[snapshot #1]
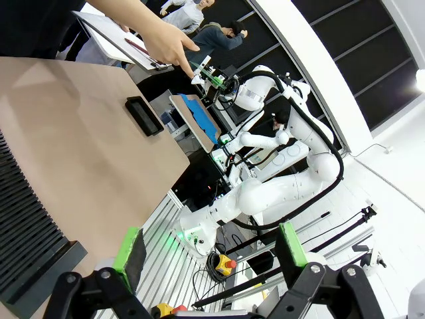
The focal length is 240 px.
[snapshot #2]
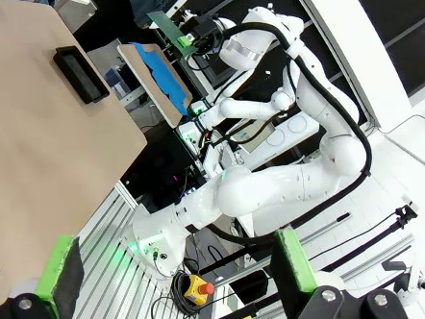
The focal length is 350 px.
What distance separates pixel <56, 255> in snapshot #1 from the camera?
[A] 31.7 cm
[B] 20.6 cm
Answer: A
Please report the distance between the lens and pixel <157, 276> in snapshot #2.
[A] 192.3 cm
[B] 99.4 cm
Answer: B
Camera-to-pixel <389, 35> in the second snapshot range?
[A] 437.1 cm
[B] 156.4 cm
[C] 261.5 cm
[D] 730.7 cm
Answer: A
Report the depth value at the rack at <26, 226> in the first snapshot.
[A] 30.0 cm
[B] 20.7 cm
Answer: A
